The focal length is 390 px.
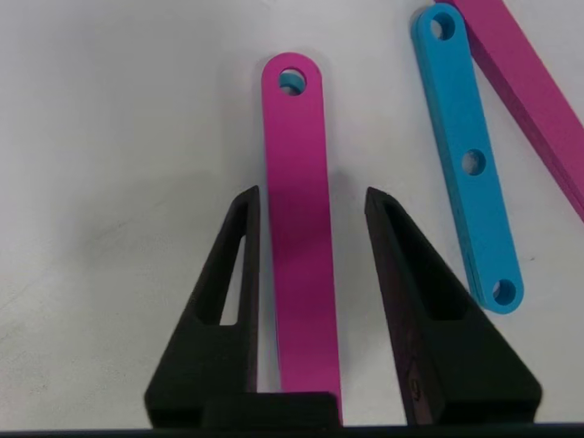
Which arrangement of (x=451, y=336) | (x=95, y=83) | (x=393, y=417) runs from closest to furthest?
(x=451, y=336) < (x=95, y=83) < (x=393, y=417)

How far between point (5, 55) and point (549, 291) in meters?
0.21

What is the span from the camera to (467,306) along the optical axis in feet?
0.27

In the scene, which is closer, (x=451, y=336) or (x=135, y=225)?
(x=451, y=336)

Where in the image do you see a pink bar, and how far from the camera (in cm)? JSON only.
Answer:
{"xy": [295, 182], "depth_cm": 12.8}

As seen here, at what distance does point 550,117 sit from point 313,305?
118 millimetres

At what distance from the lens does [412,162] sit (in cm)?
14.9

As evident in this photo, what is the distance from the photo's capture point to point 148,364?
128mm

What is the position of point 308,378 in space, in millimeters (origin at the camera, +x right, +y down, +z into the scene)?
(5, 52, 129)

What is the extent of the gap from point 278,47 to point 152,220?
7.4cm

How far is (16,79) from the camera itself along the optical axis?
12.0cm

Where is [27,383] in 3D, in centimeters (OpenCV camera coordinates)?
(-8.3, 5.1, 12.0)

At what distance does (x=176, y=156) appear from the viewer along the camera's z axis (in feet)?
0.43

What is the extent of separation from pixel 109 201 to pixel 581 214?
18.3 cm

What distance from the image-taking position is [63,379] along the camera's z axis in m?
0.12

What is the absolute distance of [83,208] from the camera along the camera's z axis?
0.407 ft

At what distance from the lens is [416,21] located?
0.14 m
